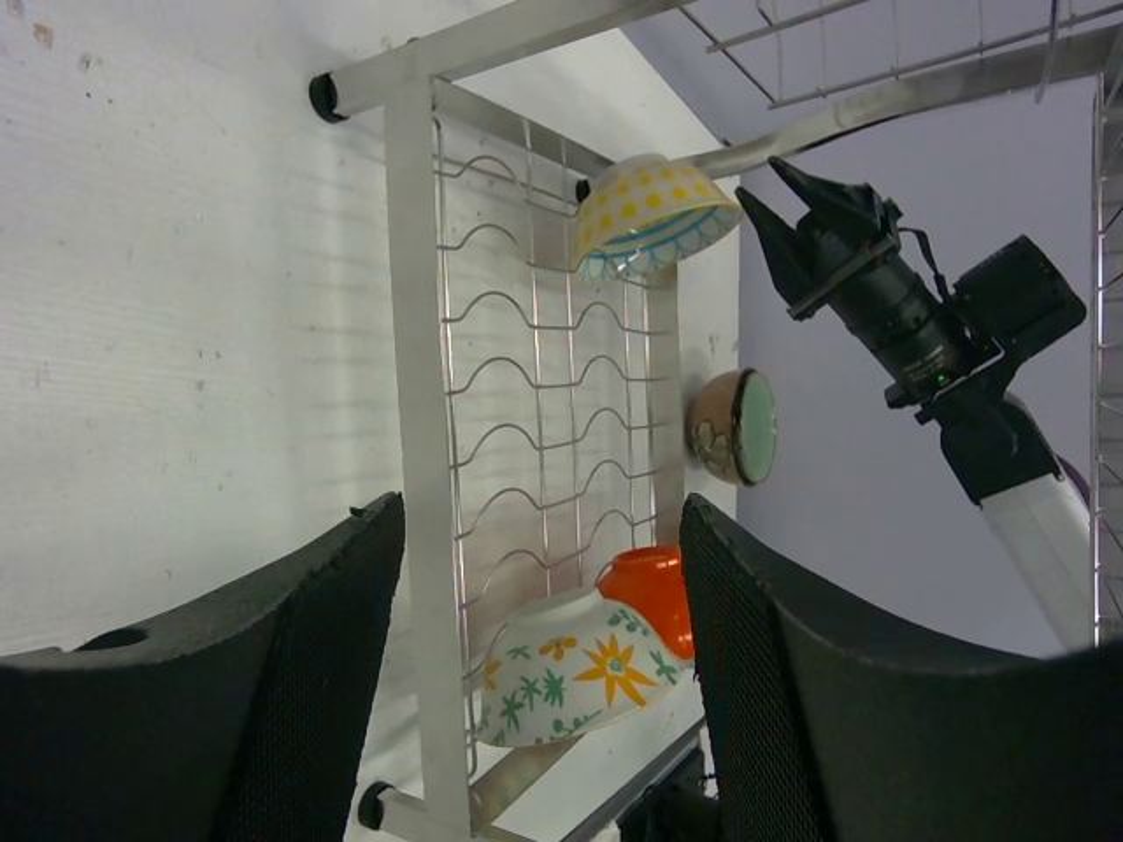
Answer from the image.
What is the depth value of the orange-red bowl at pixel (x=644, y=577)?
47.2 centimetres.
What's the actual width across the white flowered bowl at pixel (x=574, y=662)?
9.6 centimetres.
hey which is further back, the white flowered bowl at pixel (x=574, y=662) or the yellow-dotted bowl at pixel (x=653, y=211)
The yellow-dotted bowl.
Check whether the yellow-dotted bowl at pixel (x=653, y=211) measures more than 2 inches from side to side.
Yes.
